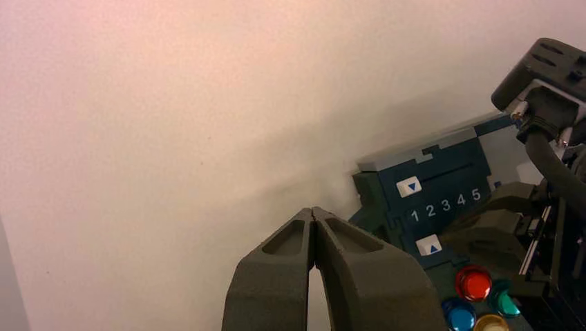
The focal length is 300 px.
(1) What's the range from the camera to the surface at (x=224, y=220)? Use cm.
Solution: Roughly 35.8 centimetres from the viewpoint.
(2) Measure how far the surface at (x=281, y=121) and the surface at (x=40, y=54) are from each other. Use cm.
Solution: roughly 31.2 centimetres
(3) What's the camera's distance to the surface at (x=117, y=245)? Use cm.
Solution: 36.0 centimetres, roughly.
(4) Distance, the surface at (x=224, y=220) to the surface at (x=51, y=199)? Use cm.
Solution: It comes to 21.6 centimetres.
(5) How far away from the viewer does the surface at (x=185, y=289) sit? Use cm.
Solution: Around 35.6 centimetres.
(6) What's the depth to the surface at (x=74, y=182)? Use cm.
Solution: Estimated at 36.3 centimetres.
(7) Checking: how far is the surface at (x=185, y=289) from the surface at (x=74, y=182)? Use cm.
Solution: 19.0 centimetres
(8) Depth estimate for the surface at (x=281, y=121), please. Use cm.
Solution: 35.9 centimetres or so.
